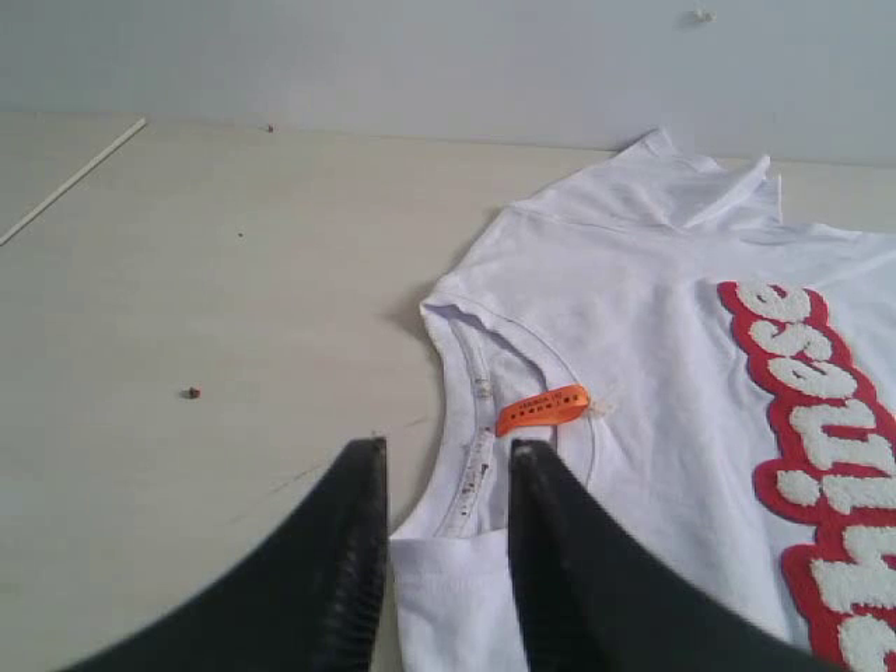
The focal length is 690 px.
### from the fingertips, is the orange tag under 50 cm away
Yes

